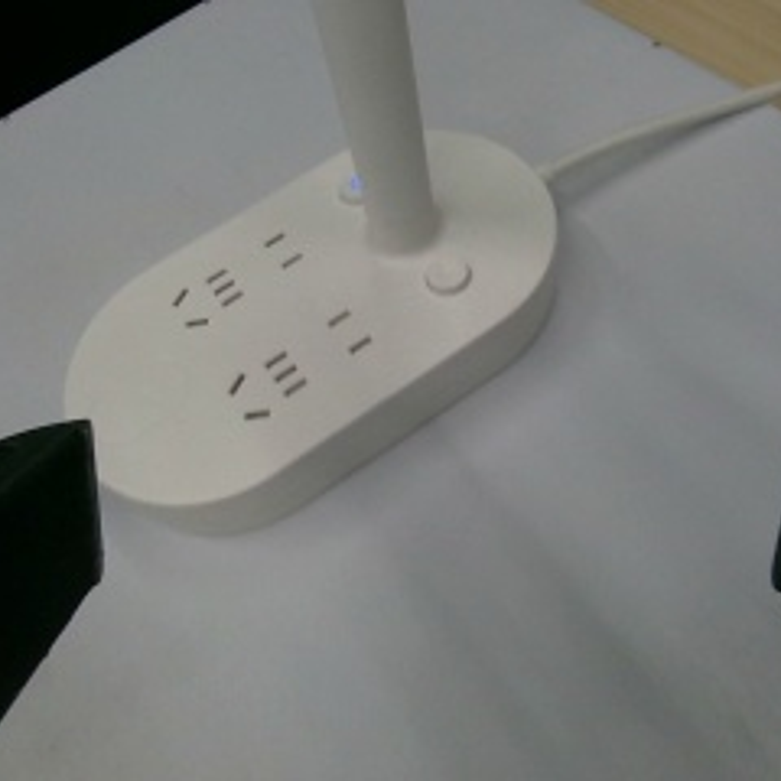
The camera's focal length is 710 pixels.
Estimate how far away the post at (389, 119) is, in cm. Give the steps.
Real size ≈ 2.1 cm
Edge pixels: (345, 130), (418, 112)
Size in the image = √((418 − 345)² + (130 − 112)²) = 75 px
Distance = focal length × real size / size in the image = 710 × 2.1 / 75 = 19.9 cm
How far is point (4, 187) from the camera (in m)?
0.350
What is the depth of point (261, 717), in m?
0.206
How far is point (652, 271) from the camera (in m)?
0.254
